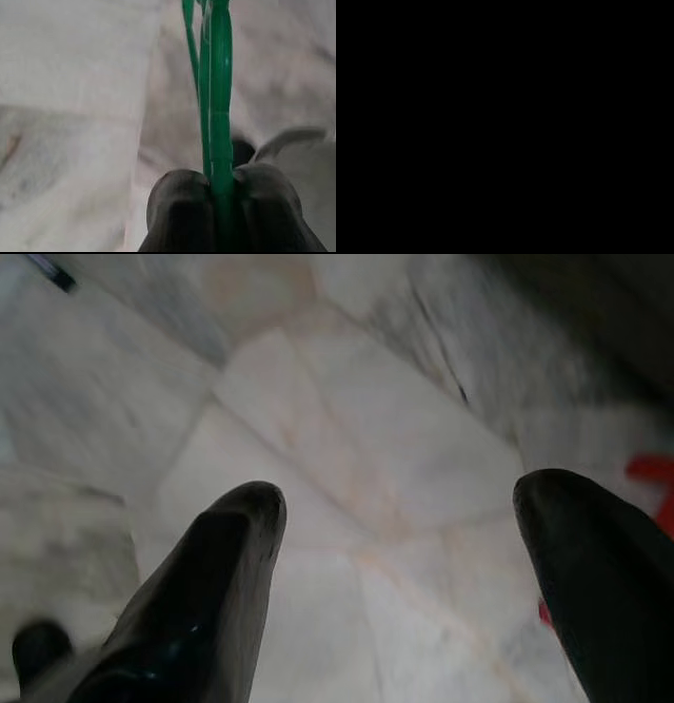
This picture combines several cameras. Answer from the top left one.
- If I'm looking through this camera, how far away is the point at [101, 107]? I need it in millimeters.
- approximately 622 millimeters
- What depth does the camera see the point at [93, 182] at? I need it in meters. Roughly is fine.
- approximately 0.63 meters
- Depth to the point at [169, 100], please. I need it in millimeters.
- approximately 615 millimeters
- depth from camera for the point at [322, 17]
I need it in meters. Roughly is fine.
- approximately 0.60 meters
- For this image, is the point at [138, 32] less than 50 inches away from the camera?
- yes
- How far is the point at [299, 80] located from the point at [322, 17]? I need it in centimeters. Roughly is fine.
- approximately 10 centimeters
